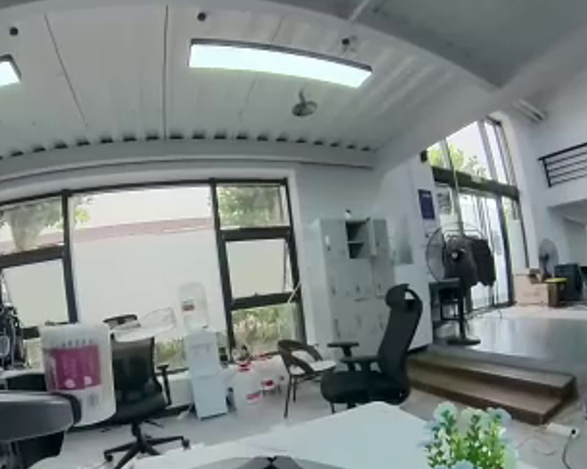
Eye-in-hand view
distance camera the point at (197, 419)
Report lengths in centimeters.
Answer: 228.5 centimeters
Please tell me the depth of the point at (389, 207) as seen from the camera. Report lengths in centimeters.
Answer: 409.9 centimeters
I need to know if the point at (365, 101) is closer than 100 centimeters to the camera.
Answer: No
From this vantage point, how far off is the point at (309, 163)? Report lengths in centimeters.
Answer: 376.6 centimeters
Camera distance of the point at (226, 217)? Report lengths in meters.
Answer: 3.496 meters
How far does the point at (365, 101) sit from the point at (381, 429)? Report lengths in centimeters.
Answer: 299.7 centimeters
